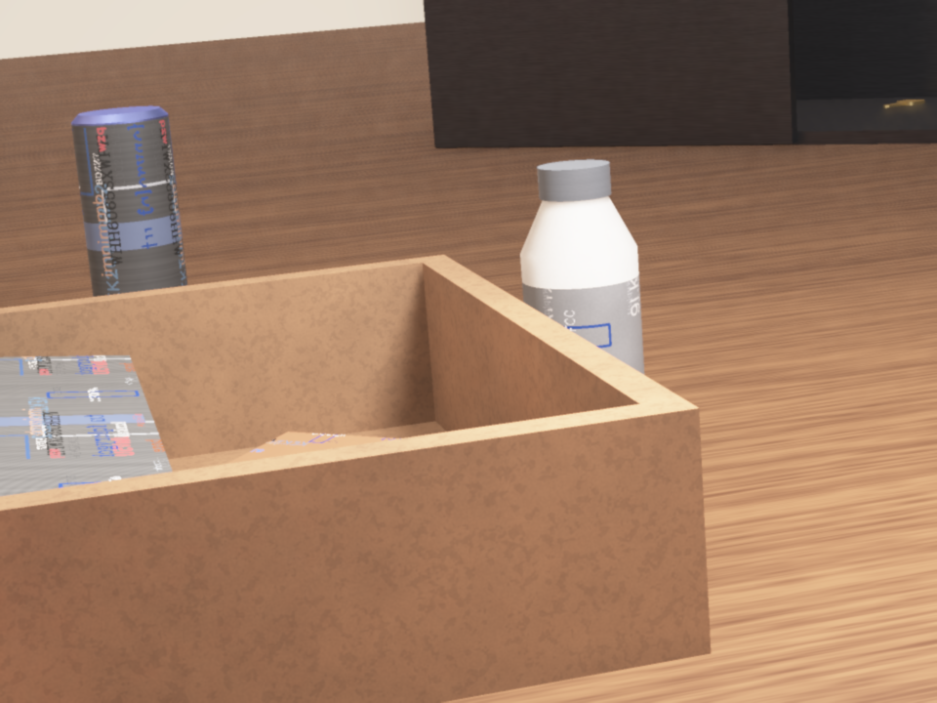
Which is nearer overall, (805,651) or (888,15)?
(805,651)

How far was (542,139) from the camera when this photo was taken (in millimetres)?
1802

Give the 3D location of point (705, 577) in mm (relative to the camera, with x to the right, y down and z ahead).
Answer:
(69, 66, 515)

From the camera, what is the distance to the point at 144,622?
0.474 m

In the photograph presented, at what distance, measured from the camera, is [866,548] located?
1.958 feet

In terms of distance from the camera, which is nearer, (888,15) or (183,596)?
(183,596)

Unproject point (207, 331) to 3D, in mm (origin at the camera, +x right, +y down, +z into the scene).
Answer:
(-111, -9, 754)

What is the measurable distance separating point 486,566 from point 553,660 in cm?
3.6

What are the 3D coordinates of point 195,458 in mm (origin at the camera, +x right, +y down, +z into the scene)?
(-117, 46, 759)

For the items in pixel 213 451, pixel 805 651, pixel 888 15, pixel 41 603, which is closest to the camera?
pixel 41 603

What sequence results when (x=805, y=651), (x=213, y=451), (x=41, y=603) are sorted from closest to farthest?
(x=41, y=603) → (x=805, y=651) → (x=213, y=451)

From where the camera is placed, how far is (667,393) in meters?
0.521

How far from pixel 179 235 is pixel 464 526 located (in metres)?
0.532

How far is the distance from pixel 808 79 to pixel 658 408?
59.76 inches

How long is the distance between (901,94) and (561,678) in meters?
1.511

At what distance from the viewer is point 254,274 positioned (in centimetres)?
121.0

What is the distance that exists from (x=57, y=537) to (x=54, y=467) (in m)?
0.089

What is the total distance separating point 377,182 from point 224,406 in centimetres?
90.6

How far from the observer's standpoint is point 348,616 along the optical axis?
489mm

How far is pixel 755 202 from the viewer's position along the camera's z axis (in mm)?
1353

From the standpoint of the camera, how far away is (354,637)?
0.490 meters

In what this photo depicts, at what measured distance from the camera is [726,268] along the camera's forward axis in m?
1.101
